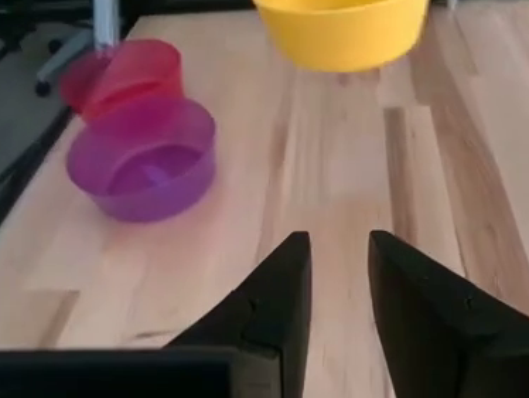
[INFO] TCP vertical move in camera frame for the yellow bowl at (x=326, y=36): up
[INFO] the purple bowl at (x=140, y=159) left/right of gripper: left
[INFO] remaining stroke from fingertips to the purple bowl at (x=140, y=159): 0.299 m
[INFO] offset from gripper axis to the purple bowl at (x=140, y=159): 0.157 m left / 0.081 m down
